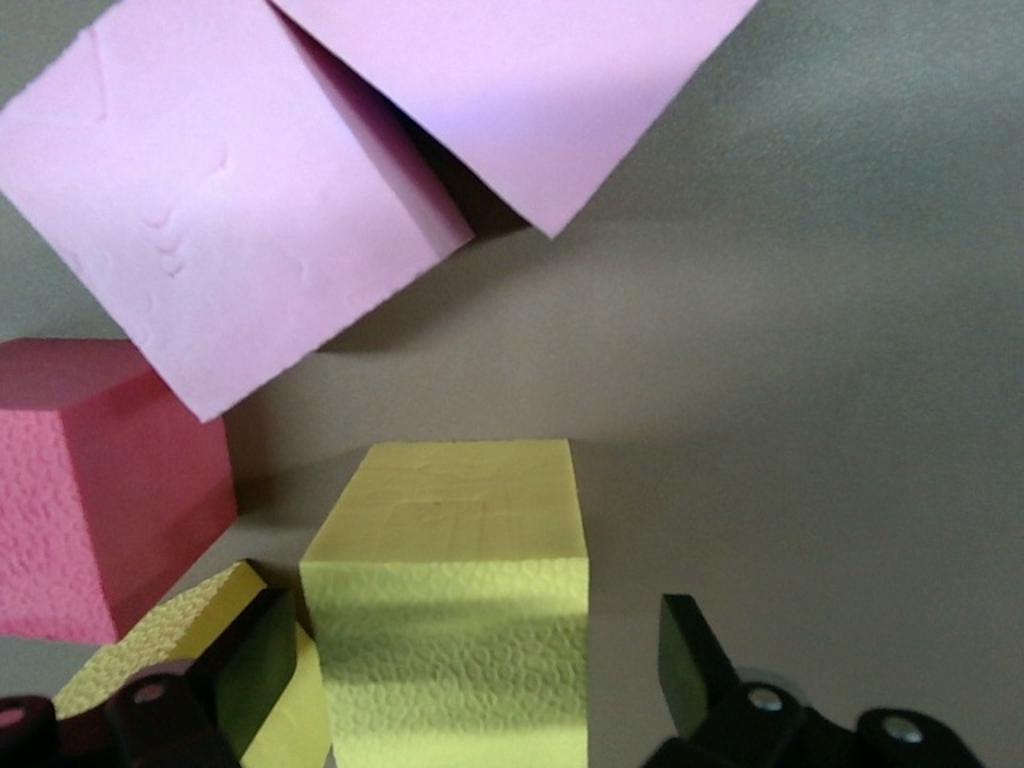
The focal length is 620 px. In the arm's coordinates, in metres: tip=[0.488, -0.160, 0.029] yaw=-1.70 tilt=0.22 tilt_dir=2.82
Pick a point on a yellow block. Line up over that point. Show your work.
Yellow block: pixel (445, 575)
Where the gripper would land: (478, 625)
Error right in the image ~ -0.002 m
Error up in the image ~ 0.034 m
Image right, in the arm's axes = (cos(yaw), sin(yaw)) = (cos(-1.70), sin(-1.70)) = (-0.129, -0.992)
Image up, in the arm's axes = (-sin(yaw), cos(yaw)) = (0.992, -0.129)
Move = error right * image right + error up * image up = -0.002 * (-0.129, -0.992) + 0.034 * (0.992, -0.129) = (0.034, -0.002) m
Target = tip + move = (0.488, -0.160) + (0.034, -0.002) = (0.522, -0.162) m
Distance to move = sqrt(0.034**2 + (-0.002)**2) = 0.034 m
Already lined up (within 0.02 m)? 0.034 >= 0.02, so no
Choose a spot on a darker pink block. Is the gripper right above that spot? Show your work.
Darker pink block: pixel (116, 480)
Where the gripper would land: (478, 625)
Error right in the image ~ -0.081 m
Error up in the image ~ 0.048 m
Image right, in the arm's axes = (cos(yaw), sin(yaw)) = (cos(-1.70), sin(-1.70)) = (-0.129, -0.992)
Image up, in the arm's axes = (-sin(yaw), cos(yaw)) = (0.992, -0.129)
Move = error right * image right + error up * image up = -0.081 * (-0.129, -0.992) + 0.048 * (0.992, -0.129) = (0.058, 0.074) m
Target = tip + move = (0.488, -0.160) + (0.058, 0.074) = (0.546, -0.086) m
Distance to move = sqrt(0.058**2 + 0.074**2) = 0.094 m
Lined up (within 0.02 m)? 0.094 >= 0.02, so no
